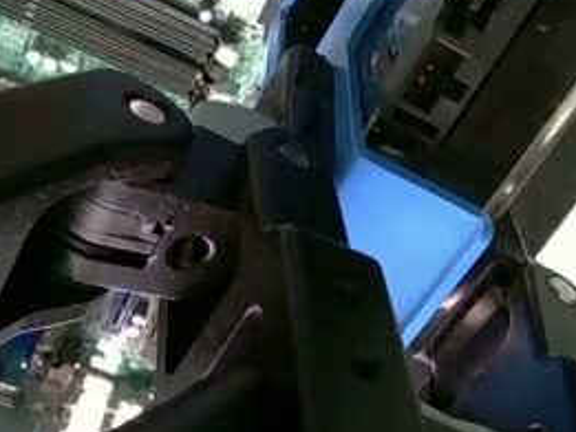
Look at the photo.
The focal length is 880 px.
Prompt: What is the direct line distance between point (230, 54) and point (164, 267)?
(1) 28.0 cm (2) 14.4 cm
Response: 1

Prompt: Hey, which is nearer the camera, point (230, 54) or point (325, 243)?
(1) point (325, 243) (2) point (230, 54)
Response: 1

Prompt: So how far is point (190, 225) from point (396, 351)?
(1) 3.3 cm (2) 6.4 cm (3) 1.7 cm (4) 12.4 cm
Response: 1

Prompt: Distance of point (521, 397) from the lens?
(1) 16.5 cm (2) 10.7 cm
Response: 2

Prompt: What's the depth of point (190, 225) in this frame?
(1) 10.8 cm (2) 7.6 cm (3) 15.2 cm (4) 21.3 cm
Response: 1

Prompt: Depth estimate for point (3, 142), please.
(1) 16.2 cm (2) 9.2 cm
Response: 2

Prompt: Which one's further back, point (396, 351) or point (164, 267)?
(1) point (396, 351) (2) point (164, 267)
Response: 2

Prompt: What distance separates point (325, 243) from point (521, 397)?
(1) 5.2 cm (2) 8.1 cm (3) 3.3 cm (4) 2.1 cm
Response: 3

